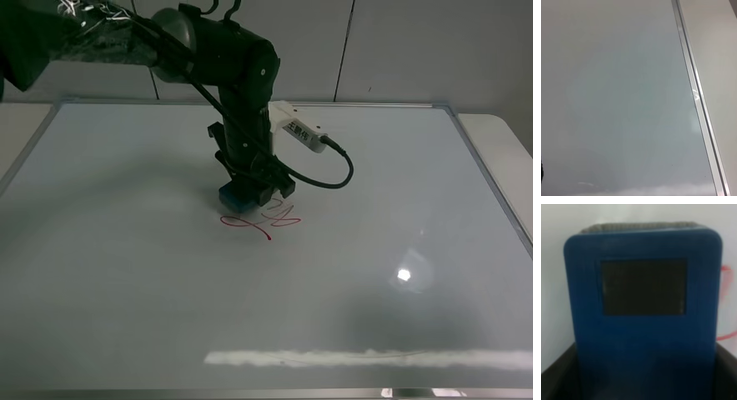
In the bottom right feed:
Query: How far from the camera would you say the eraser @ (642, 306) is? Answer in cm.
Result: 7.8 centimetres from the camera.
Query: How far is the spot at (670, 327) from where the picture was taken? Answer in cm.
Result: The spot at (670, 327) sits about 8.0 centimetres away.
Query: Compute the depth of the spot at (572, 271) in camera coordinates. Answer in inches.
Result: Its depth is about 2.9 inches.
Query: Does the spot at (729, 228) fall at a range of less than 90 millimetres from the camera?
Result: No
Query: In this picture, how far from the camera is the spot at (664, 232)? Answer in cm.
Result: I'd say 7.2 centimetres.
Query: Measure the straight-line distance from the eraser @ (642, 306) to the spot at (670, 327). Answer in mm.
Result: It comes to 14 millimetres.
